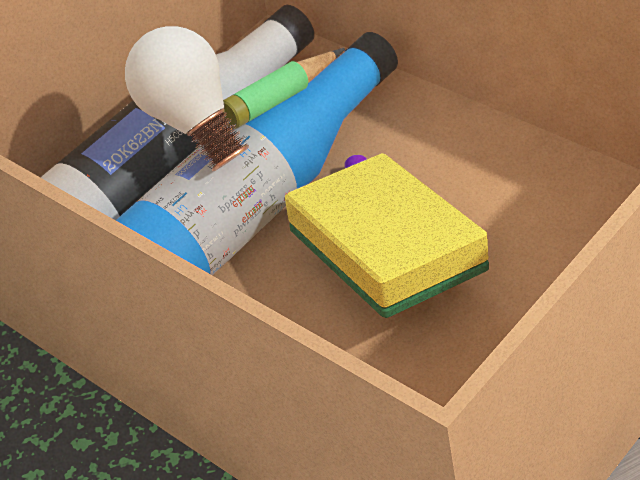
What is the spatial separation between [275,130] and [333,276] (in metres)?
0.091

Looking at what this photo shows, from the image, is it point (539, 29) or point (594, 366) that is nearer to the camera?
point (594, 366)

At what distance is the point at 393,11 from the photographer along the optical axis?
33.84 inches

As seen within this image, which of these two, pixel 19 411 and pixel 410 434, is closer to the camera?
pixel 410 434

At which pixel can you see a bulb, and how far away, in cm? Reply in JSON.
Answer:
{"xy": [183, 89], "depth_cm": 73.8}

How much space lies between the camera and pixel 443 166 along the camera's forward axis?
82.9 cm

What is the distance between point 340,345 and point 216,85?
158 millimetres

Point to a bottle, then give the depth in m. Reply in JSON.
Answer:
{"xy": [264, 171], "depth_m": 0.780}

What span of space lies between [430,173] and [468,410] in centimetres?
33.5

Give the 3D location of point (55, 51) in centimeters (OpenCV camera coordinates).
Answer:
(-15.8, -11.3, 81.8)

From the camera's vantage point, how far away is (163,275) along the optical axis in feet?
1.924

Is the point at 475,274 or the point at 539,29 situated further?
the point at 539,29

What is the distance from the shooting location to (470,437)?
0.519 meters

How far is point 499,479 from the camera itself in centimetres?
55.9

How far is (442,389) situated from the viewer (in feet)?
2.352

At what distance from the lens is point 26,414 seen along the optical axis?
753 millimetres

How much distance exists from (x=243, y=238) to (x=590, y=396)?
25.0 cm

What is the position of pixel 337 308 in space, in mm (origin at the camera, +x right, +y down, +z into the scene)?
(10, 38, 766)

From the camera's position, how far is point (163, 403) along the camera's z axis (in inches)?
27.64
